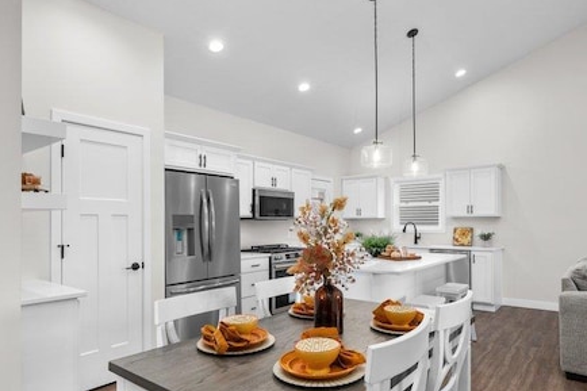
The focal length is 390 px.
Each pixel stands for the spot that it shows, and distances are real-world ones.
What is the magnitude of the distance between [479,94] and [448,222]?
6.99 feet

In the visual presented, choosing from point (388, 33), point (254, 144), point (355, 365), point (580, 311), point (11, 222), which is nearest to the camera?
point (355, 365)

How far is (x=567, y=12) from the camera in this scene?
5.01 m

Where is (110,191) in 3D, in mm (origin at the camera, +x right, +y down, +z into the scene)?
(-1494, -22, 3299)

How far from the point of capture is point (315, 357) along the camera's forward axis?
1247mm

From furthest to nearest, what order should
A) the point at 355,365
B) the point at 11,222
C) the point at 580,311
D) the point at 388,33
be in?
the point at 388,33
the point at 580,311
the point at 11,222
the point at 355,365

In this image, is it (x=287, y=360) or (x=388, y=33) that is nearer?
(x=287, y=360)

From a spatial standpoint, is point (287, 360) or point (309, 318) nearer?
point (287, 360)

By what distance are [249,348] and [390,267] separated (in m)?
2.05

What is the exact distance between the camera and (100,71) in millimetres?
3322

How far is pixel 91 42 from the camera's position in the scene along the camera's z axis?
10.8 feet

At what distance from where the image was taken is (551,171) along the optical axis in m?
5.48

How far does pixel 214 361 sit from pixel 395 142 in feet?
20.6

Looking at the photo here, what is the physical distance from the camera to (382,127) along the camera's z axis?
7146mm

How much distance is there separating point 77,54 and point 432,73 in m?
4.50

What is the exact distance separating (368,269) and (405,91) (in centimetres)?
379

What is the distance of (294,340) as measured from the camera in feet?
5.44

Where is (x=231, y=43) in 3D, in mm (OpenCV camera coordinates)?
(-623, -1555, 4177)

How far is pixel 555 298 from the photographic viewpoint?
5.31 m

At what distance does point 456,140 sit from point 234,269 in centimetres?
439

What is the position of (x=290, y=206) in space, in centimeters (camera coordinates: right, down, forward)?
(-4, 18, 583)

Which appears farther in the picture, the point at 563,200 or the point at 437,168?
the point at 437,168

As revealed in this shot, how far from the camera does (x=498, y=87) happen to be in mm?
6025
